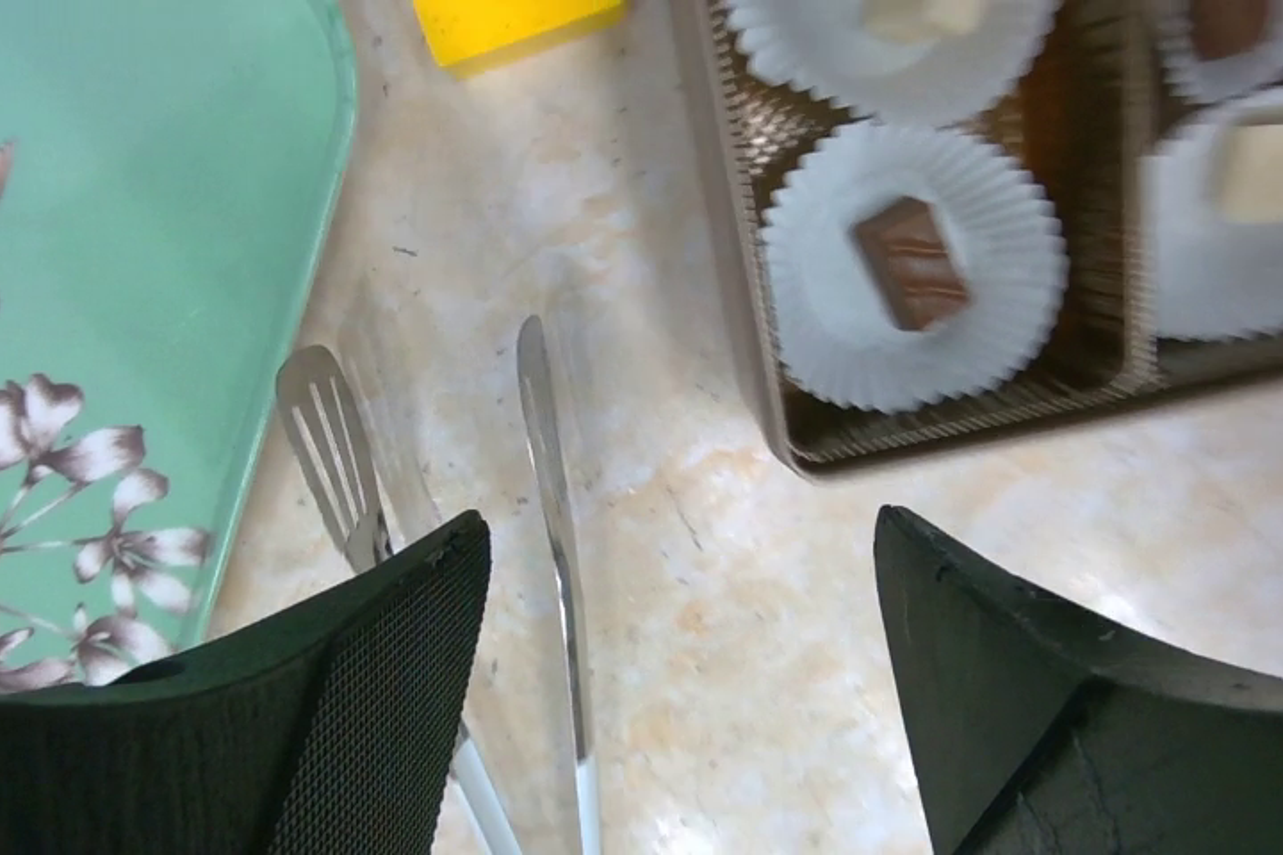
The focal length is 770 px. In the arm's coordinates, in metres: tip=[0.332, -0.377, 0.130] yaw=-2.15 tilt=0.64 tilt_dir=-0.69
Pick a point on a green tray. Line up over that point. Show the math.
Green tray: pixel (157, 114)
Going straight down, the gripper lands at: (659, 416)
Offset right in the picture ≈ -0.135 m
Offset up in the picture ≈ 0.088 m
Picture right, in the arm's axes = (cos(yaw), sin(yaw)) = (cos(-2.15), sin(-2.15)) = (-0.547, -0.837)
Picture up, in the arm's axes = (-sin(yaw), cos(yaw)) = (0.837, -0.547)
Move = offset right × picture right + offset up × picture up = -0.135 × (-0.547, -0.837) + 0.088 × (0.837, -0.547) = (0.148, 0.065) m
New position = tip + move = (0.332, -0.377) + (0.148, 0.065) = (0.480, -0.312) m
Distance to move = √(0.148² + 0.065²) = 0.162 m
Already lined up (within 0.02 m)? 0.162 ≥ 0.02, so no
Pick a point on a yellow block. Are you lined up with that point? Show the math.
Yellow block: pixel (483, 34)
Going straight down, the gripper lands at: (659, 416)
Offset right in the picture ≈ -0.043 m
Offset up in the picture ≈ 0.104 m
Picture right, in the arm's axes = (cos(yaw), sin(yaw)) = (cos(-2.15), sin(-2.15)) = (-0.547, -0.837)
Picture up, in the arm's axes = (-sin(yaw), cos(yaw)) = (0.837, -0.547)
Move = offset right × picture right + offset up × picture up = -0.043 × (-0.547, -0.837) + 0.104 × (0.837, -0.547) = (0.111, -0.021) m
New position = tip + move = (0.332, -0.377) + (0.111, -0.021) = (0.443, -0.398) m
Distance to move = √(0.111² + (-0.021)²) = 0.113 m
Lined up (within 0.02 m)? 0.113 ≥ 0.02, so no
